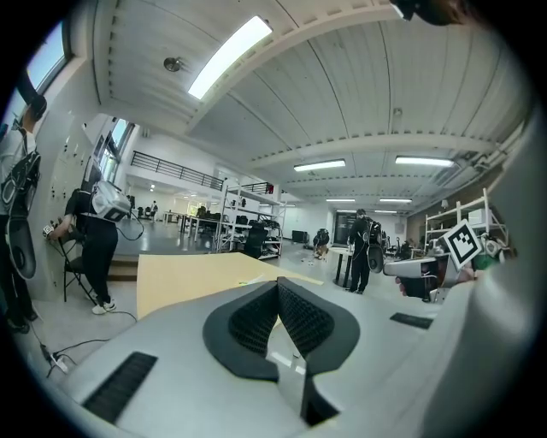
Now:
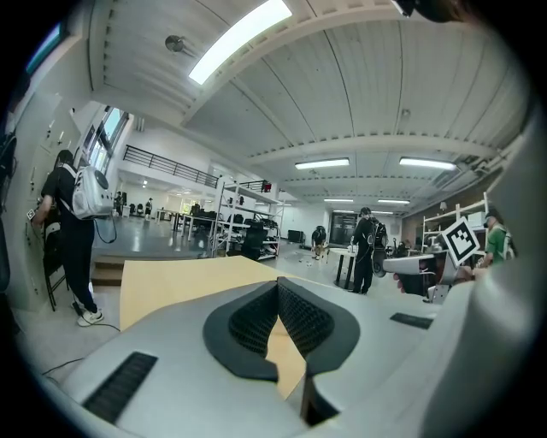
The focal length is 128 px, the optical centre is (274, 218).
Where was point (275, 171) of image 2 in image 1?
[277, 173]
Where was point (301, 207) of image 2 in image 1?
[304, 207]
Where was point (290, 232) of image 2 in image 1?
[293, 232]
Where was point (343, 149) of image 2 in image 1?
[339, 150]
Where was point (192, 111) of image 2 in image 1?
[195, 121]
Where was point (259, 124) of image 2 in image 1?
[257, 130]
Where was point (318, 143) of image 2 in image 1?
[314, 146]
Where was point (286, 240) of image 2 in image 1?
[290, 241]
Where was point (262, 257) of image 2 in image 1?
[264, 256]
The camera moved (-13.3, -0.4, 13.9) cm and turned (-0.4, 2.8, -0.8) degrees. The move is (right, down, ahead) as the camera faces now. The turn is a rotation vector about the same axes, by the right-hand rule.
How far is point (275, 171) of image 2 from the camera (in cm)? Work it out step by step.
Same point in image 1: (277, 173)
Lens distortion: small
Without the rotation = (277, 173) rotated by (0.4, -2.8, 0.8) degrees = (271, 172)
Shift in x = 271 - 275 = -4 px, too small to triangulate
Depth by eye ~ 396.3 cm
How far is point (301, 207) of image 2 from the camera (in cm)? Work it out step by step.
Same point in image 1: (304, 207)
Lens distortion: small
Without the rotation = (304, 207) rotated by (0.4, -2.8, 0.8) degrees = (298, 207)
Shift in x = 298 - 301 = -3 px, too small to triangulate
Depth by eye ~ 552.0 cm
